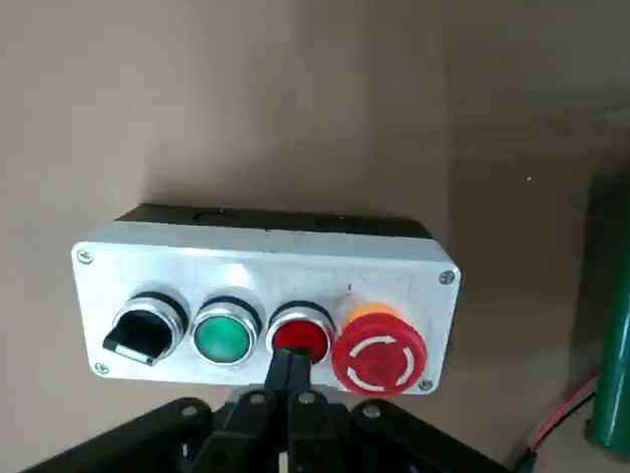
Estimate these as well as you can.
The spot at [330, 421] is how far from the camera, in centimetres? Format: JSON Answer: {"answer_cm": 9.8}
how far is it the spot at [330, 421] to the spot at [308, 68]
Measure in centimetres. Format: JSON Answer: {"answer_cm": 17.1}
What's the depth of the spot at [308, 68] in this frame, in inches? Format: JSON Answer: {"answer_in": 8.0}
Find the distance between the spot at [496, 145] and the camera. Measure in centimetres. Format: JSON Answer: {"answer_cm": 21.6}
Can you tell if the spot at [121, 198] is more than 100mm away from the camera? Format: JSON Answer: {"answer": true}
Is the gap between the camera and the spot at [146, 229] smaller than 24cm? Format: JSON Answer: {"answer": true}
